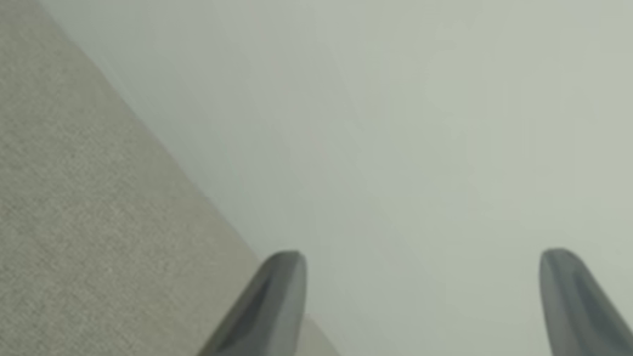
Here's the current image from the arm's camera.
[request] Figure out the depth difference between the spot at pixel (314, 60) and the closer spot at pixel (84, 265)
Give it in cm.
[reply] 28.5 centimetres
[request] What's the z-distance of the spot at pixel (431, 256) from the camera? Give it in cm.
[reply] 69.3 centimetres
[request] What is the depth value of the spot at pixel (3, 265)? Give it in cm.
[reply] 26.8 centimetres
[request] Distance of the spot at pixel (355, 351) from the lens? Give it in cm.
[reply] 76.5 centimetres
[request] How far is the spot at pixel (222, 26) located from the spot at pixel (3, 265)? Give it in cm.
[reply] 36.3 centimetres
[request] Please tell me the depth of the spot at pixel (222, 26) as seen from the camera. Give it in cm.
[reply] 58.4 centimetres
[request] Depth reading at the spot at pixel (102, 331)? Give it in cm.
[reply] 29.5 centimetres
